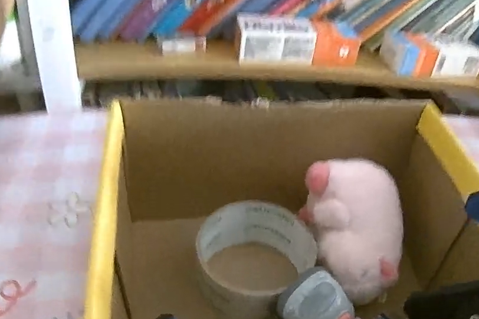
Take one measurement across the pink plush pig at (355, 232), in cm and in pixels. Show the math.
Real size ≈ 6.8 cm
Edge pixels: (312, 232), (403, 232)
Size in pixels = 403 − 312 = 91 px
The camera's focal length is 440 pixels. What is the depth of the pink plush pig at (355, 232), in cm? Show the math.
Distance from the camera = focal length × real size / size in pixels = 440 × 6.8 / 91 = 32.9 cm
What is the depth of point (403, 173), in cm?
36.1
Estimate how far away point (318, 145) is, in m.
0.33
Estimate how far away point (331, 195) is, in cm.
30.9
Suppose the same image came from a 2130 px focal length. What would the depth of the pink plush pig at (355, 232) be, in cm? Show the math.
Distance from the camera = focal length × real size / size in pixels = 2130 × 6.8 / 91 = 159.2 cm
